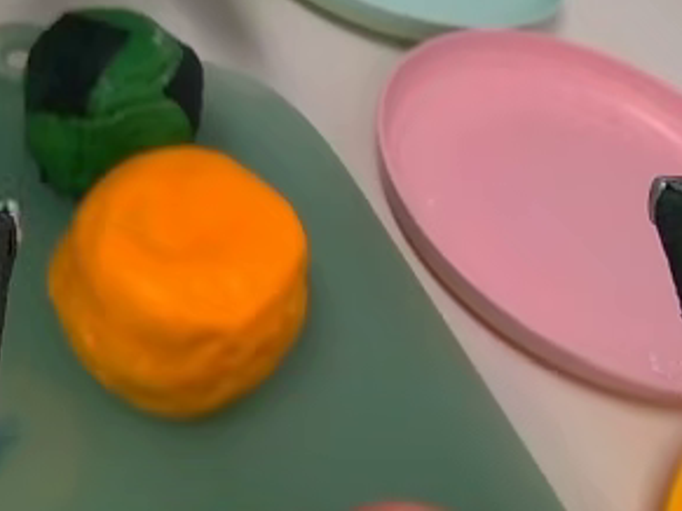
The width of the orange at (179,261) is 6.7 cm.
